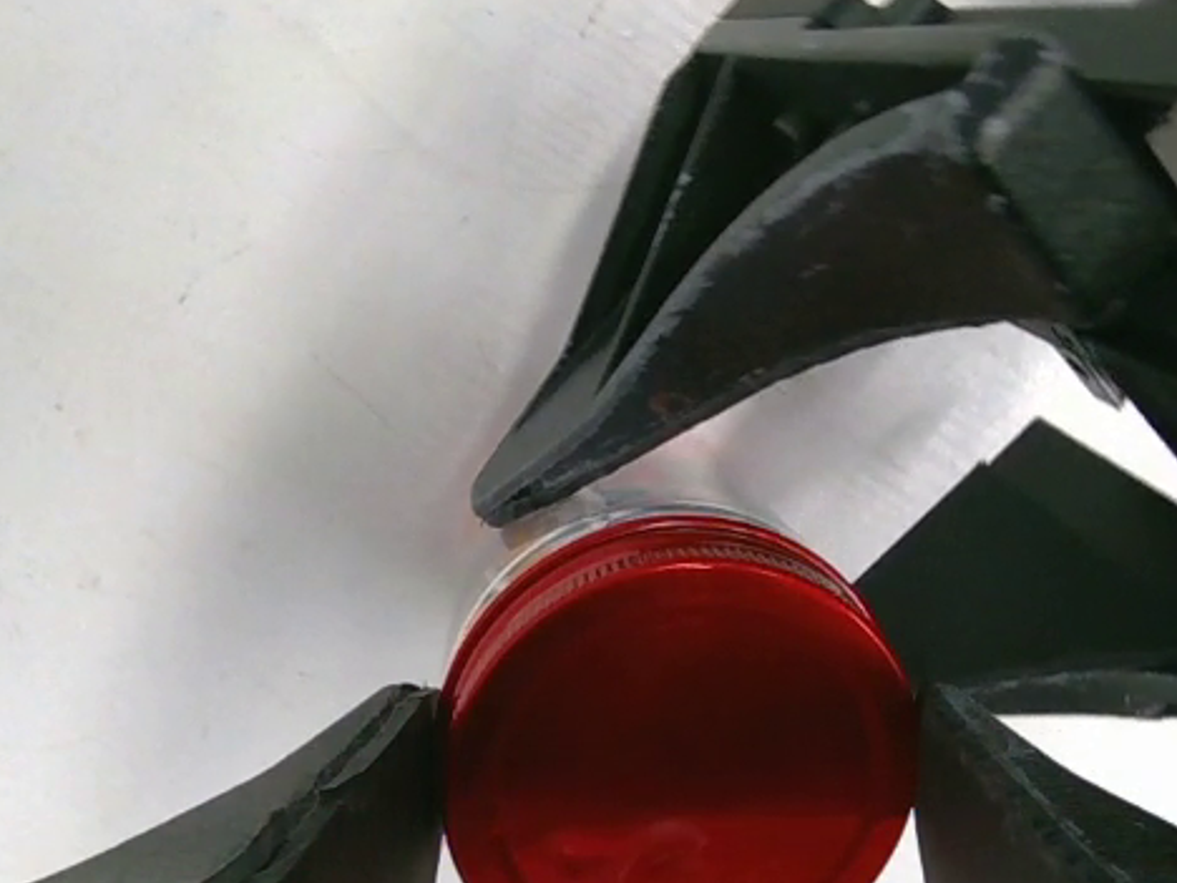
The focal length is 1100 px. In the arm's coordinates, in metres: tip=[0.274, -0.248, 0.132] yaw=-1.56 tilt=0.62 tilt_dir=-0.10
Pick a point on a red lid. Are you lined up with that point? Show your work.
Red lid: pixel (675, 695)
Going straight down, the gripper lands at: (683, 713)
Error right in the image: about -0.002 m
Error up in the image: about 0.009 m
Image right, in the arm's axes = (cos(yaw), sin(yaw)) = (cos(-1.56), sin(-1.56)) = (0.011, -1.000)
Image up, in the arm's axes = (-sin(yaw), cos(yaw)) = (1.000, 0.011)
Move = error right * image right + error up * image up = -0.002 * (0.011, -1.000) + 0.009 * (1.000, 0.011) = (0.009, 0.002) m
Target = tip + move = (0.274, -0.248) + (0.009, 0.002) = (0.283, -0.246) m
Distance to move = sqrt(0.009^2 + 0.002^2) = 0.009 m
Lined up (within 0.02 m)? 0.009 < 0.02, so yes
